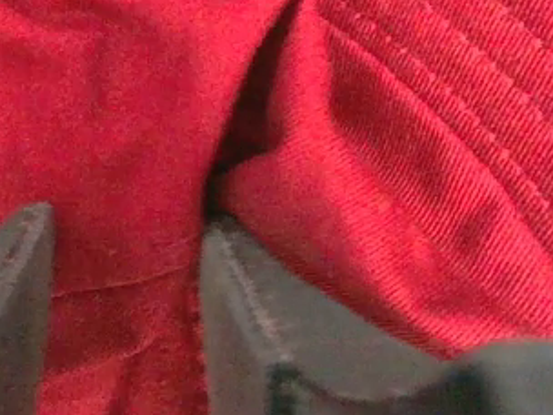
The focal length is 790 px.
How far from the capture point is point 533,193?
138 millimetres

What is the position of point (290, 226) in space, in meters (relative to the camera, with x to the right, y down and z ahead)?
(0.002, 0.003, 0.136)

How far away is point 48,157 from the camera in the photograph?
13.9 centimetres

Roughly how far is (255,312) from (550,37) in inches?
2.71

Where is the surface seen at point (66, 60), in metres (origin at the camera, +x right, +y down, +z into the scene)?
(-0.037, -0.026, 0.135)

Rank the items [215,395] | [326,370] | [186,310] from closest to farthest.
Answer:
1. [326,370]
2. [215,395]
3. [186,310]

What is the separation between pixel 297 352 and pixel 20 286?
4.7 cm

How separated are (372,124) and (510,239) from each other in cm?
2.9

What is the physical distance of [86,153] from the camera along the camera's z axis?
0.138m

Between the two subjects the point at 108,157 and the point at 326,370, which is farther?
the point at 108,157

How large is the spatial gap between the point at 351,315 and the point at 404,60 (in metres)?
0.056

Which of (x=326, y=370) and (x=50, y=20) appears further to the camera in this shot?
(x=50, y=20)

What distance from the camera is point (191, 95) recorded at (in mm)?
133

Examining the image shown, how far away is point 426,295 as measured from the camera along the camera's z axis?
138 millimetres

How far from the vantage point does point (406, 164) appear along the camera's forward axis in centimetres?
13.9

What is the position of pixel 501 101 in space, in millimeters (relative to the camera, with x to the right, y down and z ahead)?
(36, -18, 135)

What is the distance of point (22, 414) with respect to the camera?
112 millimetres

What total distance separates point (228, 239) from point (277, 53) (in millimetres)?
34

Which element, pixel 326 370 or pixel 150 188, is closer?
pixel 326 370

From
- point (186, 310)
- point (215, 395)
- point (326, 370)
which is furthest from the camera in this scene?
point (186, 310)

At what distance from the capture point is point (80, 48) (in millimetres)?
134

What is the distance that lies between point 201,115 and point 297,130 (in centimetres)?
1.6

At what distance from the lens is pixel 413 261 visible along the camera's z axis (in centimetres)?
13.9
